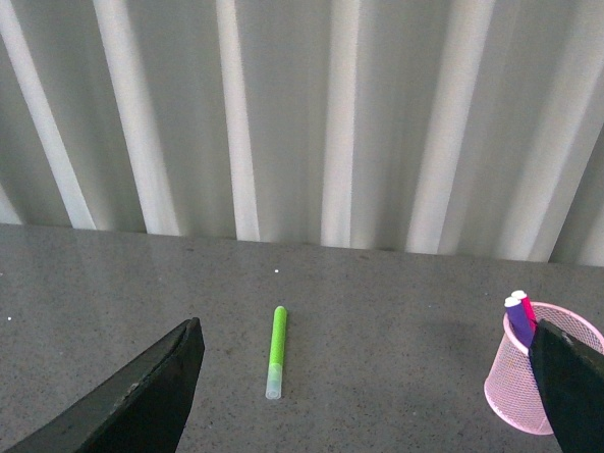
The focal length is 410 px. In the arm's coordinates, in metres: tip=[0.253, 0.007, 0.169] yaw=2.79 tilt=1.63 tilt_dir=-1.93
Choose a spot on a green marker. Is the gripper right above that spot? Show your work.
Green marker: pixel (277, 351)
Going straight down, the gripper lands: below the image
Gap right in the image ~ -0.055 m
Gap up in the image ~ 0.281 m
Image right, in the arm's axes = (cos(yaw), sin(yaw)) = (cos(2.79), sin(2.79)) = (-0.939, 0.344)
Image up, in the arm's axes = (-sin(yaw), cos(yaw)) = (-0.344, -0.939)
Move = gap right * image right + gap up * image up = -0.055 * (-0.939, 0.344) + 0.281 * (-0.344, -0.939) = (-0.045, -0.283) m
New position = tip + move = (0.253, 0.007) + (-0.045, -0.283) = (0.208, -0.276) m
Length of the move = sqrt((-0.045)**2 + (-0.283)**2) = 0.287 m
Lined up (within 0.02 m)? 0.287 >= 0.02, so no
